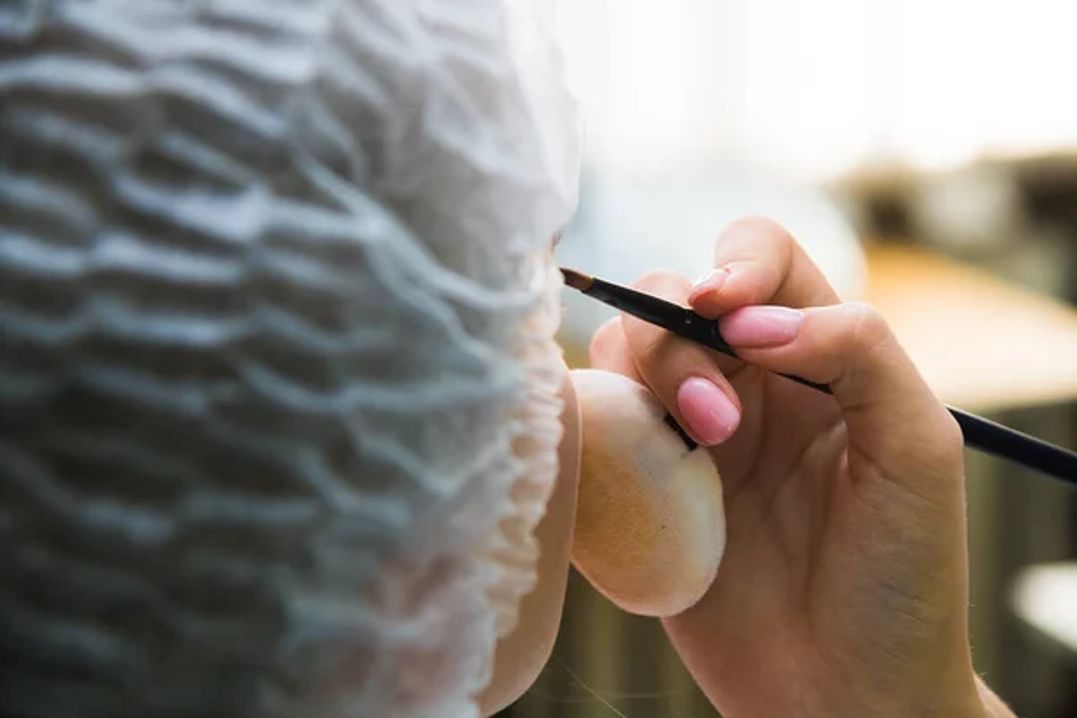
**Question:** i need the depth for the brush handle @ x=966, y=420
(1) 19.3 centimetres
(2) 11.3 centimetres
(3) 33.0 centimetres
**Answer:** (3) 33.0 centimetres

